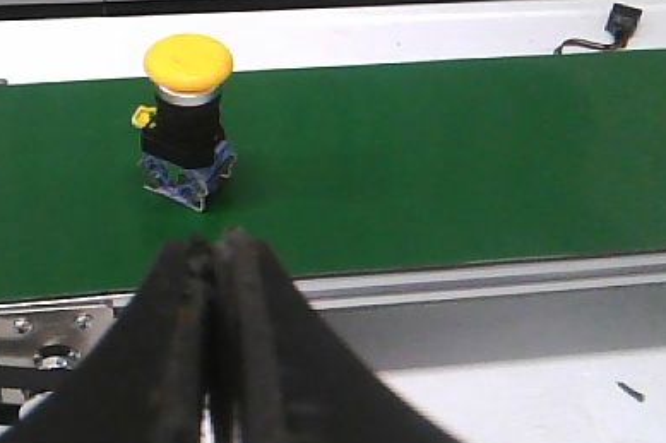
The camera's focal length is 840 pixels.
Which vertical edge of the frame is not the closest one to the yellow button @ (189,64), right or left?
Right.
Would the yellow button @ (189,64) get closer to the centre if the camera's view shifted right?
No.
